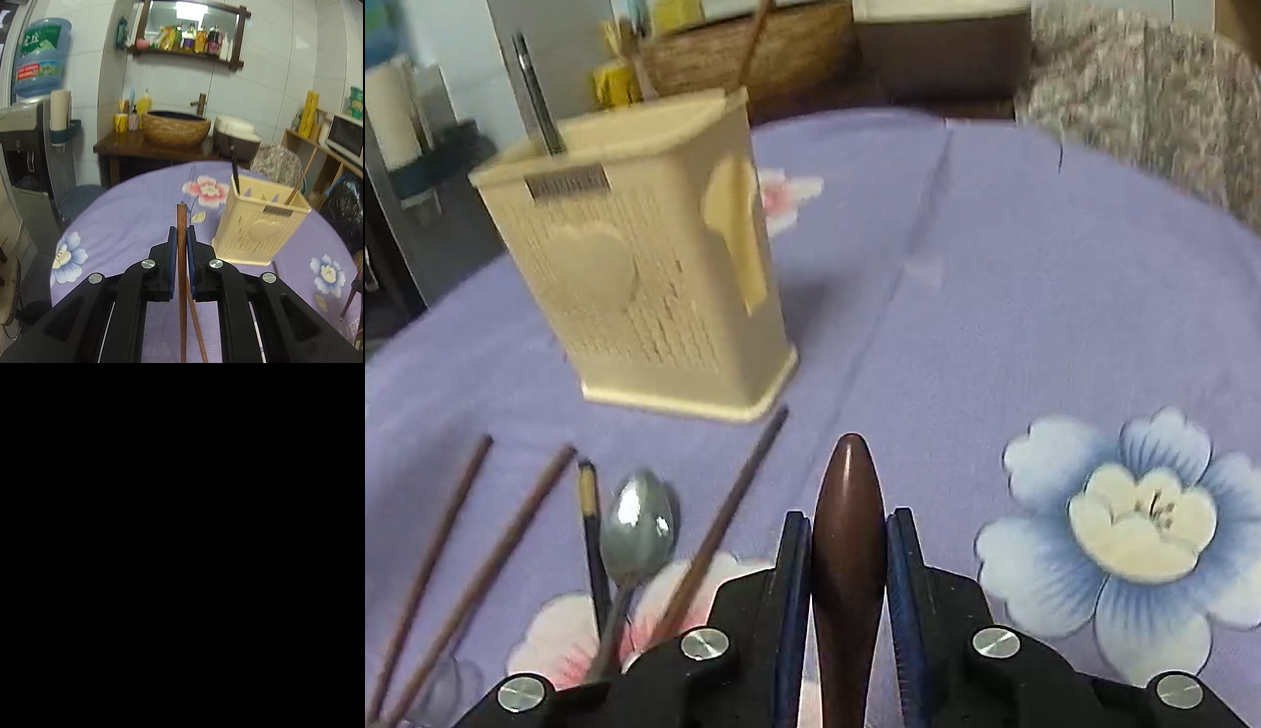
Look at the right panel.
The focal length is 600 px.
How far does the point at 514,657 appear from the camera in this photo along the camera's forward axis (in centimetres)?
22.5

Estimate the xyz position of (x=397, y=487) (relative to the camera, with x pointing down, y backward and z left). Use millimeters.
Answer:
(80, -329, 280)

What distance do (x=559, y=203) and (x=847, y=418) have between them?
0.177m

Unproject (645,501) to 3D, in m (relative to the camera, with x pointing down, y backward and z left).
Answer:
(0.062, -0.263, 0.077)

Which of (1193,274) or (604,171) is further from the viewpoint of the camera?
(1193,274)

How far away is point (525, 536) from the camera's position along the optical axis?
0.281 metres

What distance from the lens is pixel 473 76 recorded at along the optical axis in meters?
0.865

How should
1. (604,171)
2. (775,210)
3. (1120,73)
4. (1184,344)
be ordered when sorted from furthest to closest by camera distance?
(1120,73) > (775,210) > (1184,344) > (604,171)

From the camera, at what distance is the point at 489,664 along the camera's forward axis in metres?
0.222

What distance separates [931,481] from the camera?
26.3 centimetres

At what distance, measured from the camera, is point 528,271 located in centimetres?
30.3

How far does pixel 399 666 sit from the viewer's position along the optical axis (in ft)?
0.731

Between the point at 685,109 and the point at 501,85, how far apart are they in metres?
0.846

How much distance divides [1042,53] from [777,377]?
70.5 centimetres

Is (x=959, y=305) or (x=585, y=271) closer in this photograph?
(x=585, y=271)

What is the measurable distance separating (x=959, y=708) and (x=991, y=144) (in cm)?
56.4

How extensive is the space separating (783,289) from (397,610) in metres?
0.320

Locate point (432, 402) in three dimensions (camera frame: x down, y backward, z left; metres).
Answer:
(0.028, -0.397, 0.294)

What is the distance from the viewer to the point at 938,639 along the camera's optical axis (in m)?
0.076

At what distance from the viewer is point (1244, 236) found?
14.08 inches

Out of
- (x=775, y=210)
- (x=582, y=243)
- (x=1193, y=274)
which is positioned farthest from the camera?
(x=775, y=210)

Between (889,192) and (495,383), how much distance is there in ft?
1.151

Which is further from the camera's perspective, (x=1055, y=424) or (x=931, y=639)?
(x=1055, y=424)
